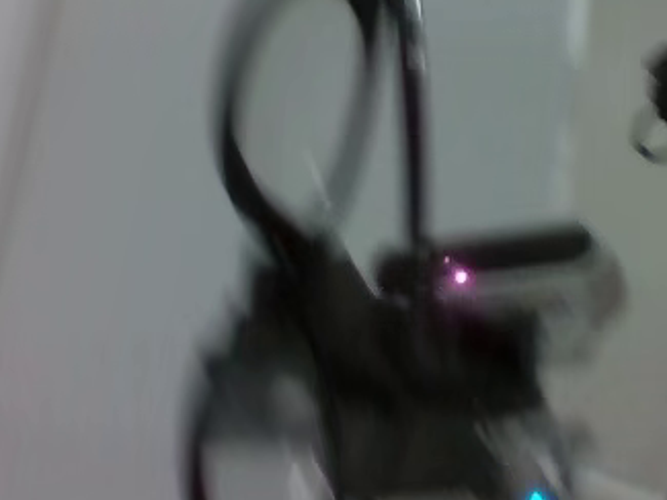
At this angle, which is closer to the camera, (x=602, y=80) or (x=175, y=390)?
(x=175, y=390)

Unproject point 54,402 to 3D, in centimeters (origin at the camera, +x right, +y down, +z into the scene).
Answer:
(-17.8, 9.7, 83.1)

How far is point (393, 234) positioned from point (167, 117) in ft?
0.580

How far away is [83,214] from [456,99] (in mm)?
262

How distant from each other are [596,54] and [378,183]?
126.7cm

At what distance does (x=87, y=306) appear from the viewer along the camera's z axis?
84.1cm

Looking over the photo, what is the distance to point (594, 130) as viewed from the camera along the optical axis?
1.967 meters

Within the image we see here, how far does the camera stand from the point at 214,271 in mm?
835

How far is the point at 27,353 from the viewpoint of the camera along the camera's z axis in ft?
2.756

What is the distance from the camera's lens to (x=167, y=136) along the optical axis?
859 mm

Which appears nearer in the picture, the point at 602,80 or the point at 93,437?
the point at 93,437

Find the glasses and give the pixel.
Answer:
(298, 97)

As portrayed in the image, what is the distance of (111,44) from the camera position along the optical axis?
0.879 meters

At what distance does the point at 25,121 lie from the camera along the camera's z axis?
2.868ft

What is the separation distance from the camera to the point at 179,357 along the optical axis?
0.826 m

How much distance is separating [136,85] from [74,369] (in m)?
0.197

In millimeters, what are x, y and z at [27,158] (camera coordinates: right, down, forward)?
(-206, -63, 868)
